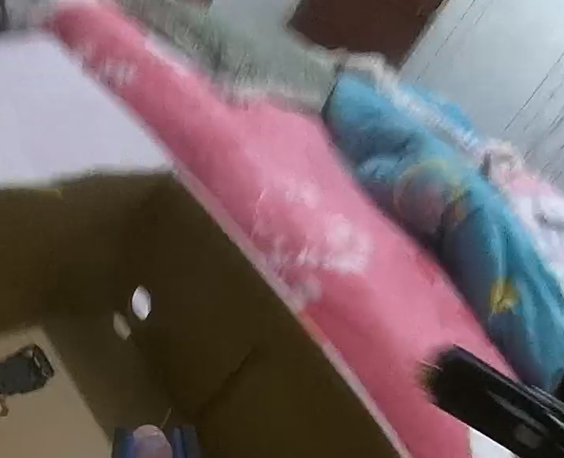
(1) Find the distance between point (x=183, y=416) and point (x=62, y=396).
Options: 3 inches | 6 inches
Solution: 3 inches
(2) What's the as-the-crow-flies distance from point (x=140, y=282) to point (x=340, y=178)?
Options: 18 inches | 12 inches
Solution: 18 inches
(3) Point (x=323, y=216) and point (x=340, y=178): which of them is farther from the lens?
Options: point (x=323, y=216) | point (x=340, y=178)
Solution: point (x=340, y=178)
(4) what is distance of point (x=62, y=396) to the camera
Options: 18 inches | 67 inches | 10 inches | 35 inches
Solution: 10 inches
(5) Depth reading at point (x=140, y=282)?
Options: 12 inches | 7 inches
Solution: 12 inches
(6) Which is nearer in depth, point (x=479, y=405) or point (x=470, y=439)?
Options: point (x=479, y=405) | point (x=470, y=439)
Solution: point (x=479, y=405)
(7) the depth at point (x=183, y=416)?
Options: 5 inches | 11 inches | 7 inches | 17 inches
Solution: 11 inches
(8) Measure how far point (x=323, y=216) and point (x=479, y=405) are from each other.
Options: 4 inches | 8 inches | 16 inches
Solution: 16 inches
